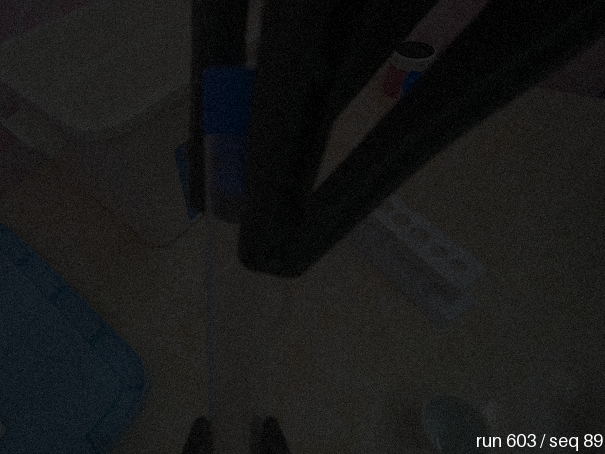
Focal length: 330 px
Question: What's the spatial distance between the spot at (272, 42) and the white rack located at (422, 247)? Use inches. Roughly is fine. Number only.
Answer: 12

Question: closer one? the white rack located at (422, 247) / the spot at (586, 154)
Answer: white rack located at (422, 247)

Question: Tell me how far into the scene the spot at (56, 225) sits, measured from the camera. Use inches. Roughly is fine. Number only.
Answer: 15

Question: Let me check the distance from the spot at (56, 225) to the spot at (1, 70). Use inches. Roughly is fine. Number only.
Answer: 7

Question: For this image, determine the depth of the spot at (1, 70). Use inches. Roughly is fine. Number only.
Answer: 11

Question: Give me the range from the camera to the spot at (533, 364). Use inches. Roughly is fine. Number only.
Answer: 13

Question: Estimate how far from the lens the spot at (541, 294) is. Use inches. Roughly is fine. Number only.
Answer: 15

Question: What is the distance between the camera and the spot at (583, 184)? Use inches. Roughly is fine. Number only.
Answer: 19

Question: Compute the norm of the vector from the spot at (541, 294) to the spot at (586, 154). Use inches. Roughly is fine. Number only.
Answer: 9

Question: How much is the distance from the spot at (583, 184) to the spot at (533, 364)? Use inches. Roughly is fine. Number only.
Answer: 10

